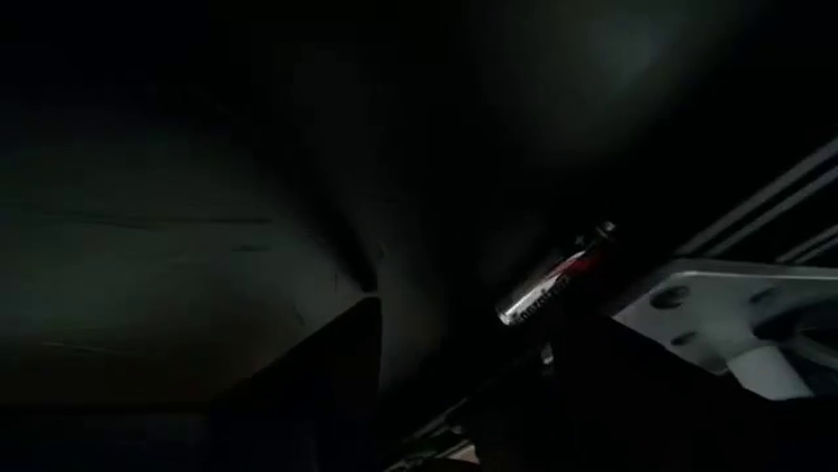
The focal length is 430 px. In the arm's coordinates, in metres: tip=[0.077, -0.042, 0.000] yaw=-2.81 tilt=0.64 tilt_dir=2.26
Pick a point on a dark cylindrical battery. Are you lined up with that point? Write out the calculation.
Dark cylindrical battery: pixel (554, 285)
Where the gripper would land if lowered straight down: (452, 276)
Offset right in the picture ≈ 0.028 m
Offset up in the picture ≈ -0.007 m
Picture right, in the arm's axes = (cos(yaw), sin(yaw)) = (cos(-2.81), sin(-2.81)) = (-0.946, -0.326)
Picture up, in the arm's axes = (-sin(yaw), cos(yaw)) = (0.326, -0.946)
Move = offset right × picture right + offset up × picture up = 0.028 × (-0.946, -0.326) + (-0.007) × (0.326, -0.946) = (-0.029, -0.003) m
Goal = tip + move = (0.077, -0.042) + (-0.029, -0.003) = (0.048, -0.045) m
Distance to move = √((-0.029)² + (-0.003)²) = 0.029 m
Lined up (within 0.02 m)? 0.029 ≥ 0.02, so no
